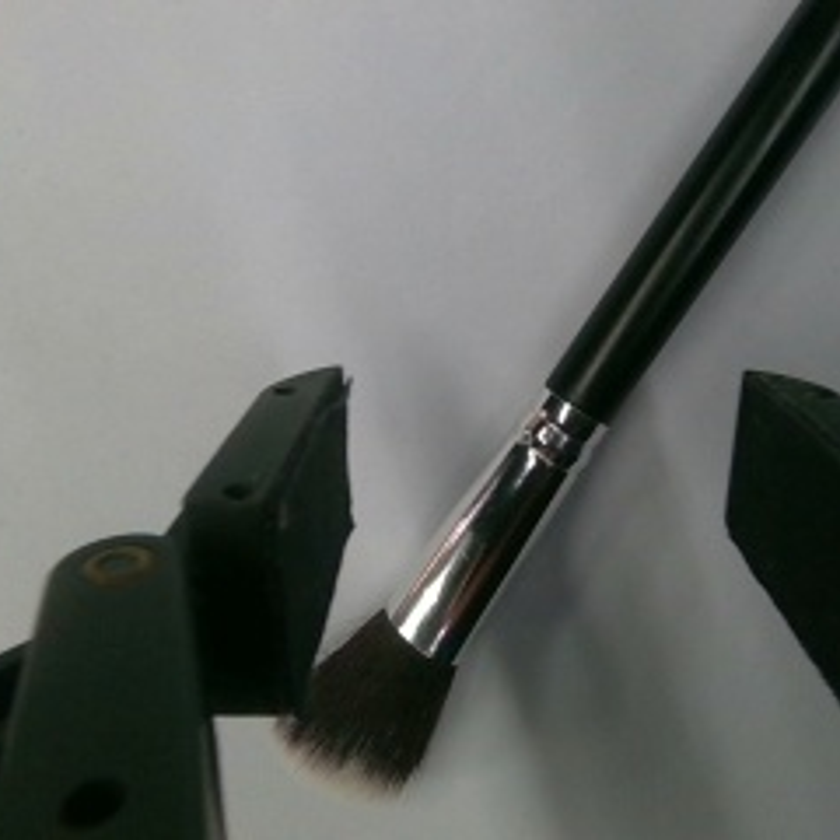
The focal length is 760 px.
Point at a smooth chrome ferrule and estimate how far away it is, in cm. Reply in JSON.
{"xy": [505, 512], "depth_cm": 12.1}
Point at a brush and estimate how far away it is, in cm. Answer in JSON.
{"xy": [358, 729], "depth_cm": 12.9}
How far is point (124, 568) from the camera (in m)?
0.066
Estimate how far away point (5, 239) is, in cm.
13.8
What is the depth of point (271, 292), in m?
0.133
